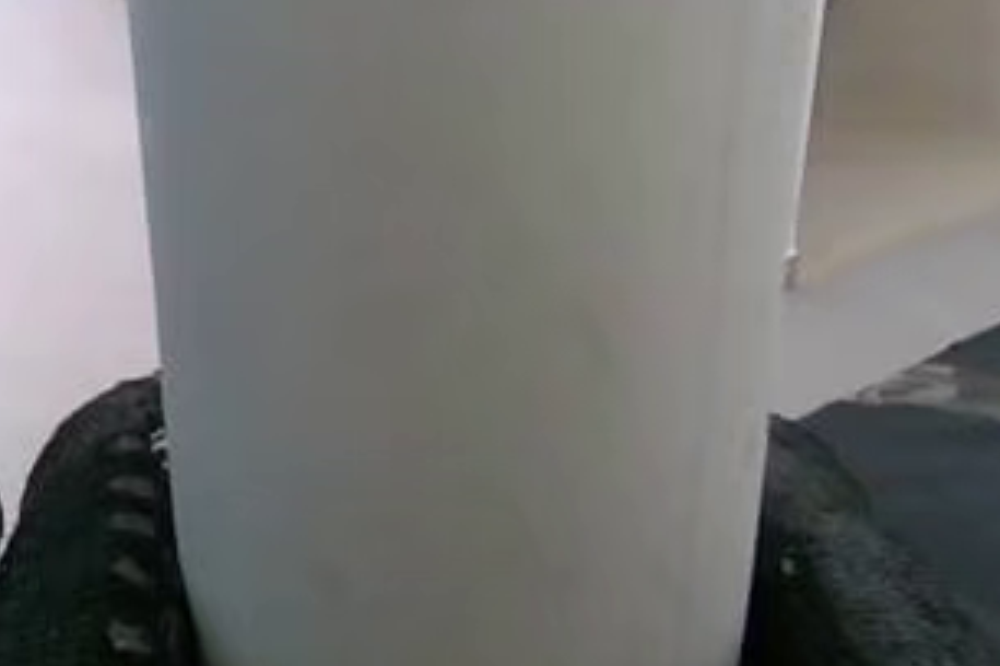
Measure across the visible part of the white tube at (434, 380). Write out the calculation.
Actual span ≈ 2.9 cm
Edge pixels: (168, 380), (768, 380)
Span in the image = 768 − 168 = 600 px
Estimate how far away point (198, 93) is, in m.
0.06
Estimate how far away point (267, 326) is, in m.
0.06
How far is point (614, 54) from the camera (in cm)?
5.6
